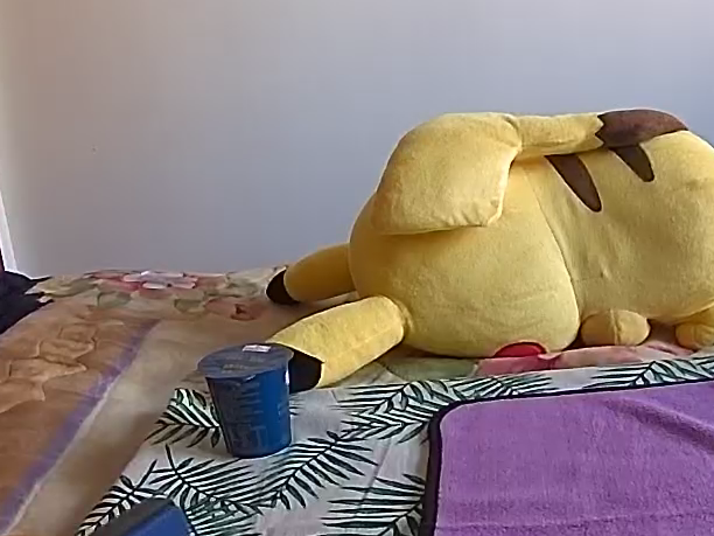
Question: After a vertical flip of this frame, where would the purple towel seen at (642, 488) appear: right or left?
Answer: Right

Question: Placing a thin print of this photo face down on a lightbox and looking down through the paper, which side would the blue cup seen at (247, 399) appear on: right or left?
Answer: Right

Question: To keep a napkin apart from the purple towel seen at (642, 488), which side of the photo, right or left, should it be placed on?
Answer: Left

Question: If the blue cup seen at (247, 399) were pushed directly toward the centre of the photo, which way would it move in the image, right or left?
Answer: Right

